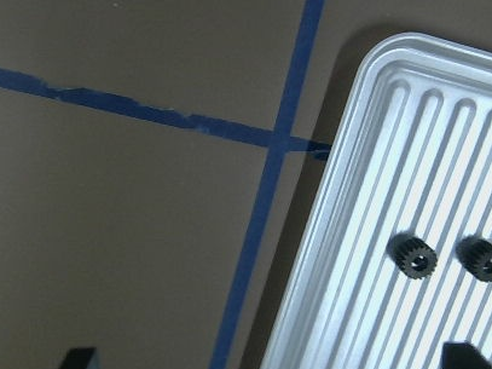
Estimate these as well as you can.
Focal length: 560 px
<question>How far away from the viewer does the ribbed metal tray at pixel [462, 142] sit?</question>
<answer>31.8 cm</answer>
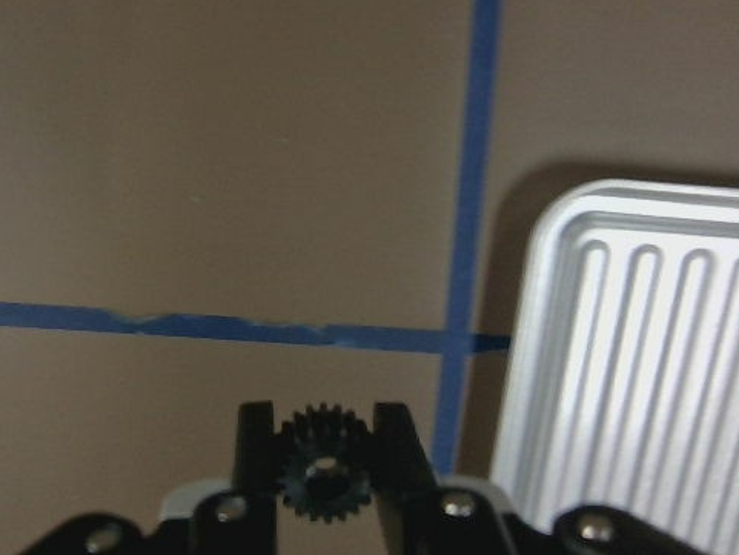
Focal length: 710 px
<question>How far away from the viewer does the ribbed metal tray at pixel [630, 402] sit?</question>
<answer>28.6 cm</answer>
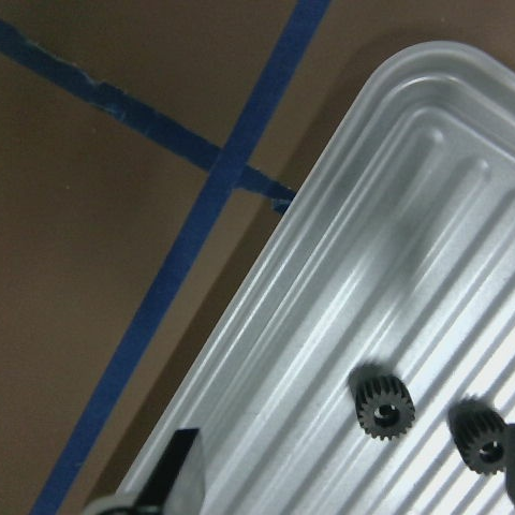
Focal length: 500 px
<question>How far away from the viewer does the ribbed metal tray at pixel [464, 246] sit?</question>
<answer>18.2 cm</answer>
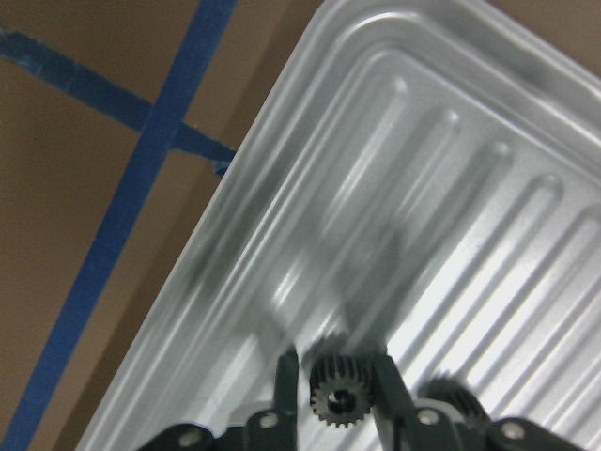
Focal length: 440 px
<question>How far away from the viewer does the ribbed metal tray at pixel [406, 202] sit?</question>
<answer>14.1 cm</answer>
